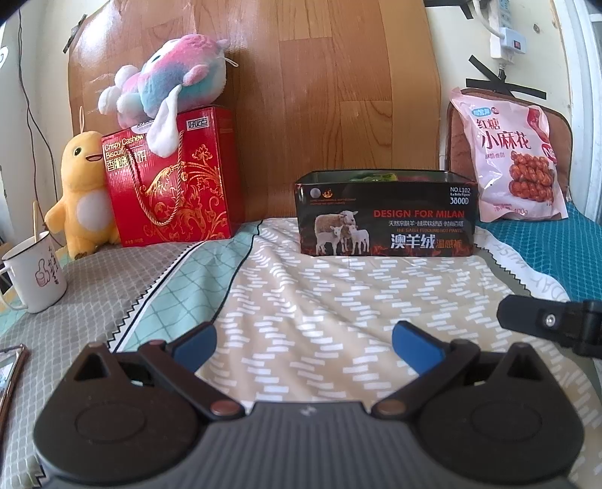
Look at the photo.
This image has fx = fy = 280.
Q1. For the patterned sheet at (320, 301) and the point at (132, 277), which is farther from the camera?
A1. point at (132, 277)

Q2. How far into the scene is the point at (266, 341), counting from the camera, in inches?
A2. 7.7

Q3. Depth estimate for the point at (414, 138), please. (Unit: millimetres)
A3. 435

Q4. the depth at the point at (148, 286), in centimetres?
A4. 25.9

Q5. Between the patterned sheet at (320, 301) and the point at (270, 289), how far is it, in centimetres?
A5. 5.2

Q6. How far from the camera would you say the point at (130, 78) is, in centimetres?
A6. 30.9

